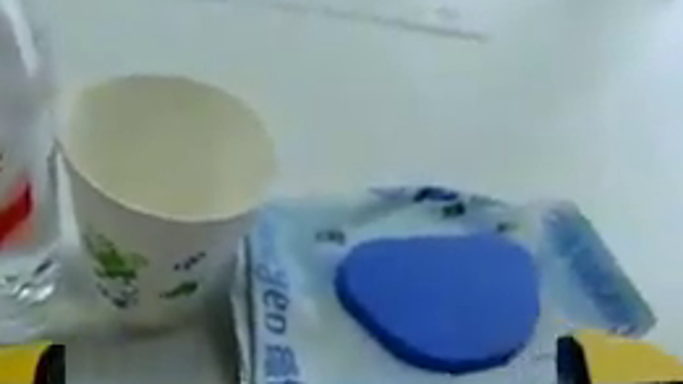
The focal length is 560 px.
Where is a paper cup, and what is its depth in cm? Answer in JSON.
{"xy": [168, 152], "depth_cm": 20.5}
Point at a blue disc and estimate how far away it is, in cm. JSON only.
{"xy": [446, 304], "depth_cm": 23.6}
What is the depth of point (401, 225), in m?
0.274
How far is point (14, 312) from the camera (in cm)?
16.7
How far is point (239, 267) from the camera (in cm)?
21.1
